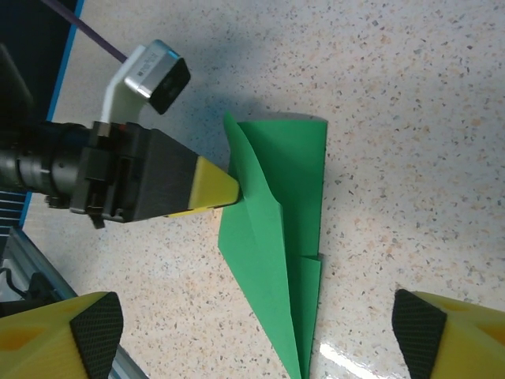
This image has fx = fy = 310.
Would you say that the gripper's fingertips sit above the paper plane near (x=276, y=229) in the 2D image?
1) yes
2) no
2

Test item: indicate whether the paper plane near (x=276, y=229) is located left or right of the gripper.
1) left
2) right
2

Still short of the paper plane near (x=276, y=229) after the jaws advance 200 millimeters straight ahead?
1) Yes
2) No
2

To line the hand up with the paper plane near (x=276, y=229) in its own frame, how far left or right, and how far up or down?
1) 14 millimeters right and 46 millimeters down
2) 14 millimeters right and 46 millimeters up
1

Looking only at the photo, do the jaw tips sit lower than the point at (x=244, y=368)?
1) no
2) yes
1

